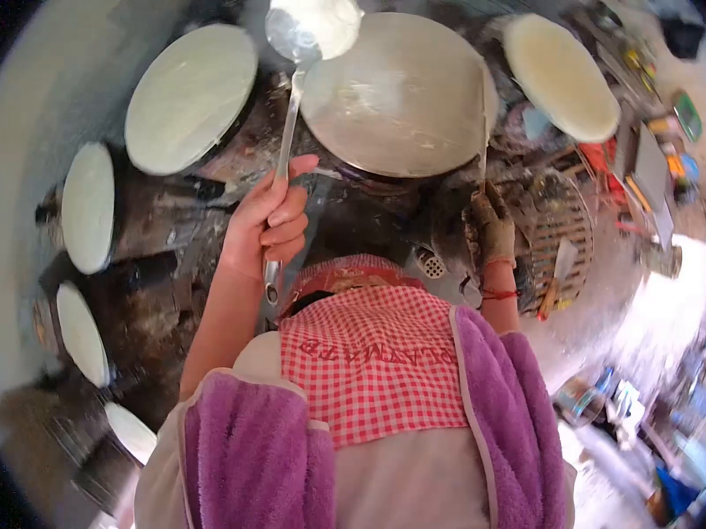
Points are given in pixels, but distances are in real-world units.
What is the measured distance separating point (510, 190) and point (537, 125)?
242 millimetres

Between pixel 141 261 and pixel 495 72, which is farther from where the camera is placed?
pixel 141 261

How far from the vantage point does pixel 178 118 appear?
409mm

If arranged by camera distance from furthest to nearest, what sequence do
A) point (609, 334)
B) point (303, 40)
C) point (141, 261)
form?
point (609, 334)
point (141, 261)
point (303, 40)

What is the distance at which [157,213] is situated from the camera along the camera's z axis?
686 millimetres

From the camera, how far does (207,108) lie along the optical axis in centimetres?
41.8

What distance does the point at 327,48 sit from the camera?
0.730 feet

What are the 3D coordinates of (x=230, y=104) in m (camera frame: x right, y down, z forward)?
(-0.245, -0.312, 0.427)

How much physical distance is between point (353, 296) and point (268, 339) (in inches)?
5.75

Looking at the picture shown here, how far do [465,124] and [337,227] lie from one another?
87.9 cm

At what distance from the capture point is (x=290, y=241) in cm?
26.7

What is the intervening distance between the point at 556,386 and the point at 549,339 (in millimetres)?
574

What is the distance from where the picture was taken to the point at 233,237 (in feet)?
0.845

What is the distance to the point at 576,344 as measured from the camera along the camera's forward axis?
140.5 cm

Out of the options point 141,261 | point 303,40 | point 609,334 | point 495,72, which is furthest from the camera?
point 609,334

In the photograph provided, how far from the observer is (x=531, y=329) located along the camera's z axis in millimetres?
1379

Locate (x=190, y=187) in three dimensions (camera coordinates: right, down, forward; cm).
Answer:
(-57.5, -26.8, 80.2)

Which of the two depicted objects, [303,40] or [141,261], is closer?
[303,40]

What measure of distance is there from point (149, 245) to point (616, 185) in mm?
2038

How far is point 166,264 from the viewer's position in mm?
917

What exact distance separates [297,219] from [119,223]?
2.251 feet

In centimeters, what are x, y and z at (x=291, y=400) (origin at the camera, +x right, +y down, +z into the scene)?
(-4.0, 8.6, 15.4)
